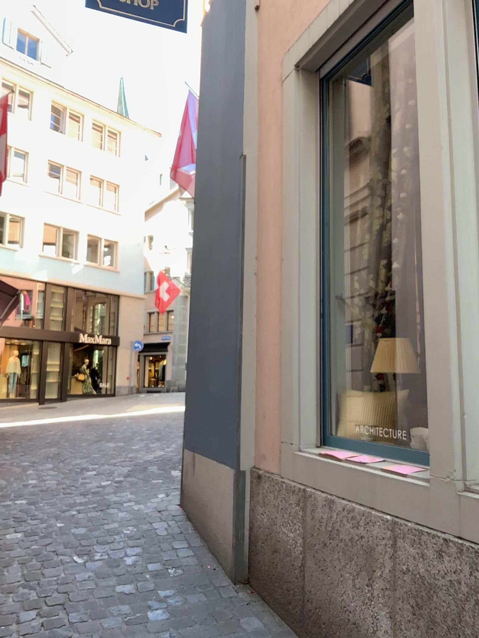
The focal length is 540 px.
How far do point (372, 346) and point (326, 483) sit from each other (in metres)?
0.82

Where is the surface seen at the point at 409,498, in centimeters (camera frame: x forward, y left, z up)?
(187, -58, -63)

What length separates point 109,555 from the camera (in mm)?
3176

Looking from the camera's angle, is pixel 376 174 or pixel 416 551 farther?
pixel 376 174

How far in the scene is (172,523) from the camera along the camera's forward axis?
12.1ft

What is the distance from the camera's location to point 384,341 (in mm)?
2480

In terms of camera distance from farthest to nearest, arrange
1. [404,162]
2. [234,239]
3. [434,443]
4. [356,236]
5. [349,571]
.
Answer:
[234,239] → [356,236] → [404,162] → [349,571] → [434,443]

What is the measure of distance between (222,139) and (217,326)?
4.22 feet

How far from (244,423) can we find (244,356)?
0.38 metres

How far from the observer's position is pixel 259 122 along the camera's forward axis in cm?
319

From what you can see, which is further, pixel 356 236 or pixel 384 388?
pixel 356 236

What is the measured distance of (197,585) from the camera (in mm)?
2875

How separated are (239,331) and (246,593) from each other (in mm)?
1402

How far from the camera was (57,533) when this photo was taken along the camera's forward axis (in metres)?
3.48

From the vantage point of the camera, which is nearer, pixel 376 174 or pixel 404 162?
pixel 404 162

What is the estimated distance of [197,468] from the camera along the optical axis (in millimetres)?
3594

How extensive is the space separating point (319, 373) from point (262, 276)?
2.22ft

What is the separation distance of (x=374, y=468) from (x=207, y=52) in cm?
336

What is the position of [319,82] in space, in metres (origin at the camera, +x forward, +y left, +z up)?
(2.91, -0.43, 1.27)

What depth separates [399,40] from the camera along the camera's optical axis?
8.69ft

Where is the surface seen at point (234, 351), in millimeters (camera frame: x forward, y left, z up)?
(3236, 36, -206)

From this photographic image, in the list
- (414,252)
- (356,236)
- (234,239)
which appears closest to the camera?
(414,252)

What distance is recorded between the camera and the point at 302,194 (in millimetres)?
2859
